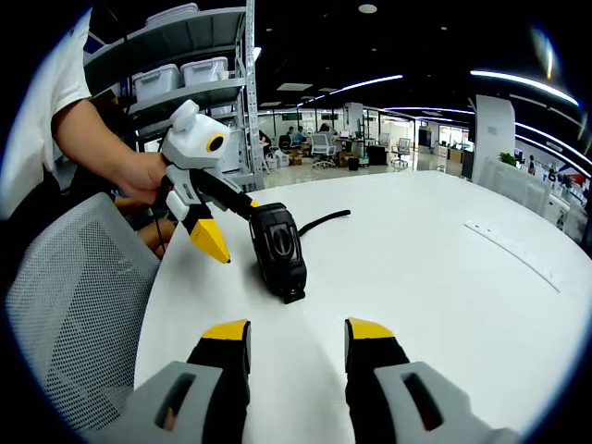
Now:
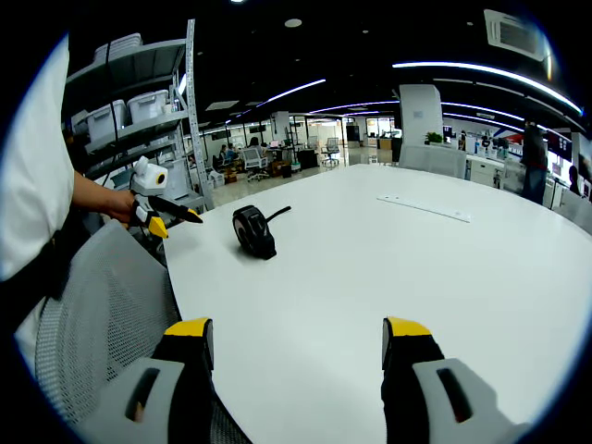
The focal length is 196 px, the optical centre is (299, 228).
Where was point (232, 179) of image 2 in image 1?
[297, 162]
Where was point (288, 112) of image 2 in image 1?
[362, 104]
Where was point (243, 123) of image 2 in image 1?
[315, 108]
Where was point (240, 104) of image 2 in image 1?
[314, 88]
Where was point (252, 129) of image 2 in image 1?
[323, 116]
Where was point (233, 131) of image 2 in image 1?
[304, 115]
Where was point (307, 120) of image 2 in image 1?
[380, 116]
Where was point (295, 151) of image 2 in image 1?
[365, 145]
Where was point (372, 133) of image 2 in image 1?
[443, 142]
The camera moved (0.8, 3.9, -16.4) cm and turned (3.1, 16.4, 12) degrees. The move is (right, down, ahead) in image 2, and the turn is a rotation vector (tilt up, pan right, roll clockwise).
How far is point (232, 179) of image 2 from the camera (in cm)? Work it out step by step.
Same point in image 1: (297, 162)
Lens distortion: small
Corrected for the turn = (297, 162) rotated by (-3.1, -16.4, -12) degrees = (227, 178)
Parallax in x = 227 - 232 = -5 px, too small to triangulate
Depth ≈ 495.9 cm
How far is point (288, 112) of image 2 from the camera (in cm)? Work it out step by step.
Same point in image 1: (362, 104)
Lens distortion: too large to triangulate
Depth ≈ 523.0 cm
